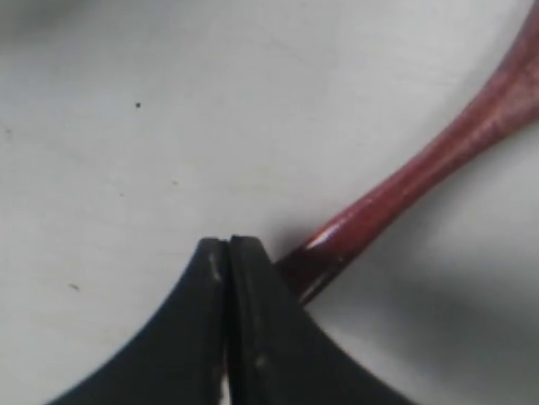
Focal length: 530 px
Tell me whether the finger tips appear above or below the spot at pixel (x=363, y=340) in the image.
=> Above
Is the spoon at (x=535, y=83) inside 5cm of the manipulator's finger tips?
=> No
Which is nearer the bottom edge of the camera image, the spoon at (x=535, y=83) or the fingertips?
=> The fingertips
